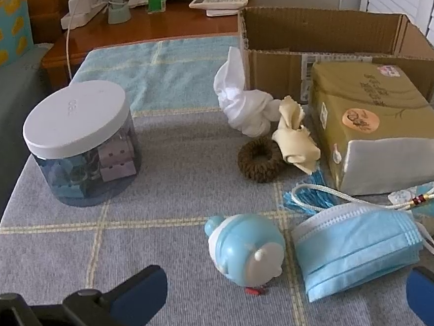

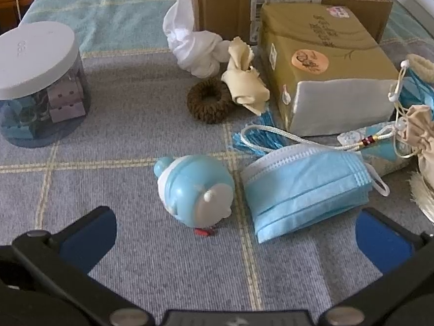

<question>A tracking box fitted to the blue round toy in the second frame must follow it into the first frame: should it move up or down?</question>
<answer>Down.</answer>
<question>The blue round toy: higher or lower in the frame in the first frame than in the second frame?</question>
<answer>Lower.</answer>
